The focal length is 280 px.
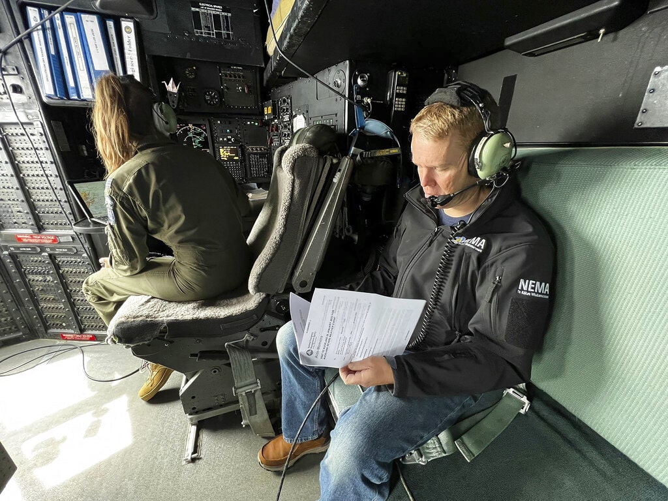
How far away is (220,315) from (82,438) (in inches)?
36.9

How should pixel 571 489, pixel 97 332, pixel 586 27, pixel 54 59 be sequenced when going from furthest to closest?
pixel 97 332
pixel 54 59
pixel 586 27
pixel 571 489

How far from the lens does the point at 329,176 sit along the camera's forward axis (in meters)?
1.09

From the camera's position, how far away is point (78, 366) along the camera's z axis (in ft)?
5.69

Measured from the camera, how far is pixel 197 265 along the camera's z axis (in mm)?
1224

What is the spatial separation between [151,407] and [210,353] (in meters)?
0.63

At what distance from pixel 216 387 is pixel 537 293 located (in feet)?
4.23

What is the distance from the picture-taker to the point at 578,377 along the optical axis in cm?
72

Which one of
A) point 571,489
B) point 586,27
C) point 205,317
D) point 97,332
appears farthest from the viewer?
point 97,332

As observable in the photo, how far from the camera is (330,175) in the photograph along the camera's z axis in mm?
1088

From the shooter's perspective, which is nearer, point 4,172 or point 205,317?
point 205,317

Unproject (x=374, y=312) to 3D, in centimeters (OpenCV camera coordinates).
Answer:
(10, 15, 71)

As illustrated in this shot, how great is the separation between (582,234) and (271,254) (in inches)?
36.5

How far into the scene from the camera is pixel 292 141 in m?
1.37

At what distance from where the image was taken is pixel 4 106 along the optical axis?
5.02 ft

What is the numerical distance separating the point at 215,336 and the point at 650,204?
4.35 feet

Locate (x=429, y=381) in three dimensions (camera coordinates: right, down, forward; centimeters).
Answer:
(22, 31, 67)

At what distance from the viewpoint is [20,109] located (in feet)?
5.06

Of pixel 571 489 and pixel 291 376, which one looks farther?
pixel 291 376

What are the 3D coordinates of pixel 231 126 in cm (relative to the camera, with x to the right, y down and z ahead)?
(-82, -100, 229)

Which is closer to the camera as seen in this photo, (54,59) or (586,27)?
(586,27)

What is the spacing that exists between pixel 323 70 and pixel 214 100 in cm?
112

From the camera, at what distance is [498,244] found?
719 mm
